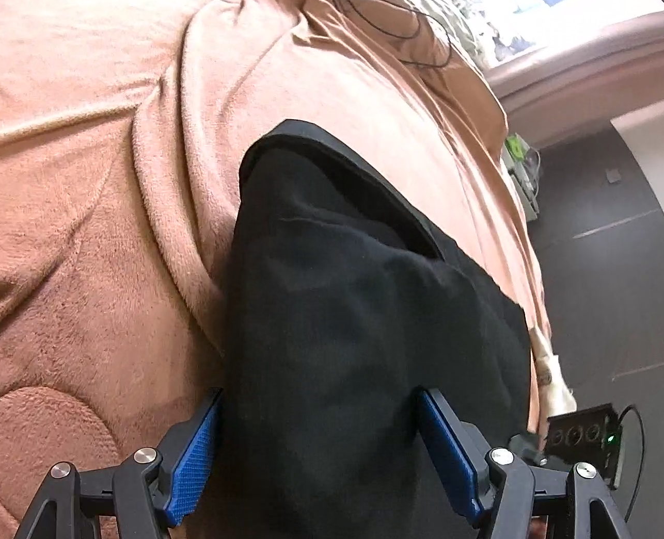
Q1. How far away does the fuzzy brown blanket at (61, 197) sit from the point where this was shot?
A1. 0.085 m

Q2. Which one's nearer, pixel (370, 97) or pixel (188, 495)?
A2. Pixel (188, 495)

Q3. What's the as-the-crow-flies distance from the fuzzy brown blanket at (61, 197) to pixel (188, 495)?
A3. 0.112 m

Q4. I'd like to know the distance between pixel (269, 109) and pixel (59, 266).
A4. 0.154 m

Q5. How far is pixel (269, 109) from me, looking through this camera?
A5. 0.184 m

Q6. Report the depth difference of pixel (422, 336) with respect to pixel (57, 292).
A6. 0.049 m

